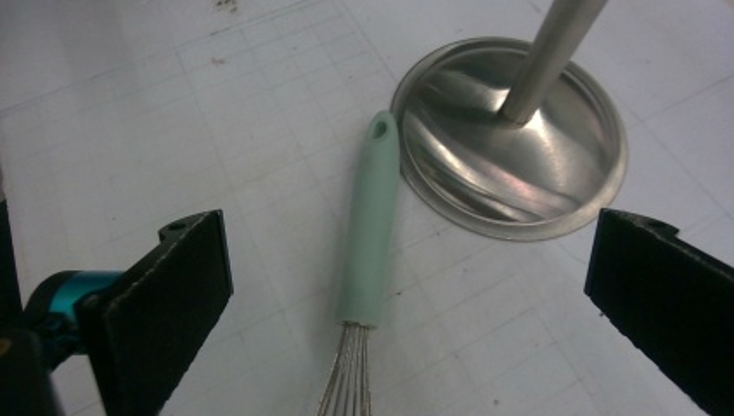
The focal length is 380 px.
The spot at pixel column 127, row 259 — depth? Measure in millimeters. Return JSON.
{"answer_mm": 206}
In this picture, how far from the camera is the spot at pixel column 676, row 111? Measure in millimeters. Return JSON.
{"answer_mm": 240}
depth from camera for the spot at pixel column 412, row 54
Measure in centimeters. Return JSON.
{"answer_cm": 26.0}
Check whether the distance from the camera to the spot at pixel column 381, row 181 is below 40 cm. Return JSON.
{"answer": true}
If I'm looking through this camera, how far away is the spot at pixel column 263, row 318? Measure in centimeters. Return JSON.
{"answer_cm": 19.4}
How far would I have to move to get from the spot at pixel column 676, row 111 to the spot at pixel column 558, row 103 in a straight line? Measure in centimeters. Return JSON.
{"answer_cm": 8.0}
